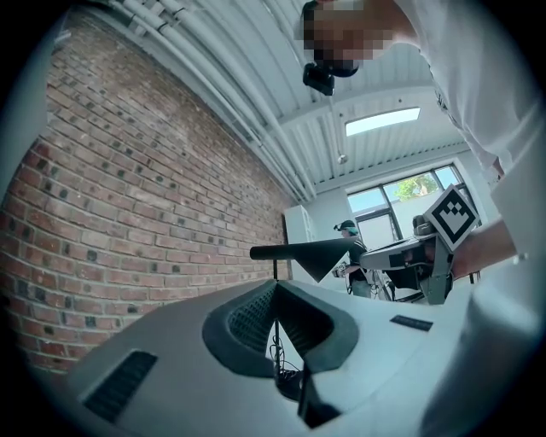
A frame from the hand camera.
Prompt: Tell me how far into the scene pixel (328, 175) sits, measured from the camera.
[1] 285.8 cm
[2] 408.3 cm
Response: 1

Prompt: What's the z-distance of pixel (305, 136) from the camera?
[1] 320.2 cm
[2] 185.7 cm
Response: 2

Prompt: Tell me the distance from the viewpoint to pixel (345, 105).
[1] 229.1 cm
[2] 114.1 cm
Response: 2

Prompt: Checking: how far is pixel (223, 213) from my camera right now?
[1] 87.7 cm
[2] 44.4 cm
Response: 1

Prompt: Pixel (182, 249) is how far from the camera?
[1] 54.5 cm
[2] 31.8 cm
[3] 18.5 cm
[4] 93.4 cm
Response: 1

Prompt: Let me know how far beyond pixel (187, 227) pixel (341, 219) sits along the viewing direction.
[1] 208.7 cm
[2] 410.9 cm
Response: 1

